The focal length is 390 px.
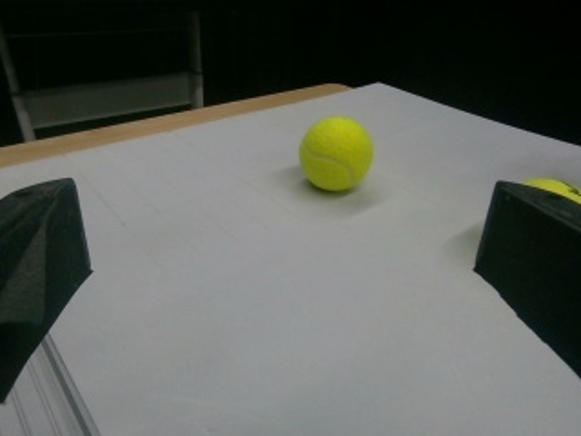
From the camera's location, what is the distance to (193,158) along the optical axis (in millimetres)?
404

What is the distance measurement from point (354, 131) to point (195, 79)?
1510mm

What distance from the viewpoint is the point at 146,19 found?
149.0cm

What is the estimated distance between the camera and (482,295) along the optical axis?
0.273 meters

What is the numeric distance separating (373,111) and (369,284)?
0.372m

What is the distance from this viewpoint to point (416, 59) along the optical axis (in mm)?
971

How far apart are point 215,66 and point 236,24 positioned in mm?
198

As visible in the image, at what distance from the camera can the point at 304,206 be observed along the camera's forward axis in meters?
0.346

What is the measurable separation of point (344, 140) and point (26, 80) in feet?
4.797

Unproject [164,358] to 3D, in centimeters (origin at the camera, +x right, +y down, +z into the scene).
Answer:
(-6.7, 7.5, 20.5)

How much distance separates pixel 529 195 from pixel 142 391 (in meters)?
0.184

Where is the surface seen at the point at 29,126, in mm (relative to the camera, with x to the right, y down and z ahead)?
(-959, -338, 1370)

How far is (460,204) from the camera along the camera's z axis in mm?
375

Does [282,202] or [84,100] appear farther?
[84,100]

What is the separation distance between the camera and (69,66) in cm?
139.4

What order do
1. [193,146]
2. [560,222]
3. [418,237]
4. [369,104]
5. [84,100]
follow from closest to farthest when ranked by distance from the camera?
[560,222] → [418,237] → [193,146] → [369,104] → [84,100]

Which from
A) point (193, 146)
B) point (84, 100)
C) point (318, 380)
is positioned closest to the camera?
point (318, 380)

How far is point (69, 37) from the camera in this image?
4.441 ft

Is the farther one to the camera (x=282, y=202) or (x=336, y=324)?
(x=282, y=202)

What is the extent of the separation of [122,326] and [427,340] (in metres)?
0.177

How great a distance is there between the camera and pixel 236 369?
0.670ft

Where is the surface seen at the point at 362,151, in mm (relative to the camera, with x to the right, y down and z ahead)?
(61, -57, 343)
